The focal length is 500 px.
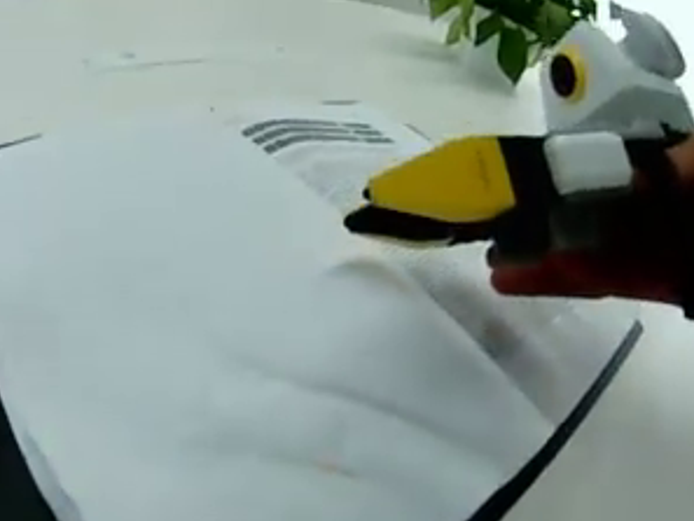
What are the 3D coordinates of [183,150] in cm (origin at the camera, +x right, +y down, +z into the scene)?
(-9.6, -6.9, 28.4)

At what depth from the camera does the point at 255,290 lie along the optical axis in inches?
8.16

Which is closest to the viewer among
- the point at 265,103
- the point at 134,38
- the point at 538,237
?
the point at 538,237

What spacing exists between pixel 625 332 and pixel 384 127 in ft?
0.819

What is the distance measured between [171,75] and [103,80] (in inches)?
2.44

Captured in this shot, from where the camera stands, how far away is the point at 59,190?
22.5cm

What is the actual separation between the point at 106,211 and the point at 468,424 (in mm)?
193

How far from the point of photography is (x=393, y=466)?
161mm

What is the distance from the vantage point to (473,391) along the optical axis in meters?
0.201

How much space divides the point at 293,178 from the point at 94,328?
157 millimetres

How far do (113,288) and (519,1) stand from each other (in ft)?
2.790

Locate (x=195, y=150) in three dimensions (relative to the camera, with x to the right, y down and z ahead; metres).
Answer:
(-0.089, -0.069, 0.287)

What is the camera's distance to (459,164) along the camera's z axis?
16.3cm

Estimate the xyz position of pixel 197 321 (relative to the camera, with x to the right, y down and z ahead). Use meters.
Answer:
(-0.058, 0.023, 0.184)

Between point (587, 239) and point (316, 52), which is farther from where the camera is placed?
point (316, 52)

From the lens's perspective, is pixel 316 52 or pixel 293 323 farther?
pixel 316 52

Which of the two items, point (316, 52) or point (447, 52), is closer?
point (316, 52)

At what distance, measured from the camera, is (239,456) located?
146 mm

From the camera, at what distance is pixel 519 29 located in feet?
2.482

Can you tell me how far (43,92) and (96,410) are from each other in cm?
30.6

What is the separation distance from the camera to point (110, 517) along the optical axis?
0.115 metres

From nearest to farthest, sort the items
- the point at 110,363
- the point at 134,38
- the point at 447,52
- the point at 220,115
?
the point at 110,363, the point at 220,115, the point at 134,38, the point at 447,52

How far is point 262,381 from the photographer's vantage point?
0.171 metres
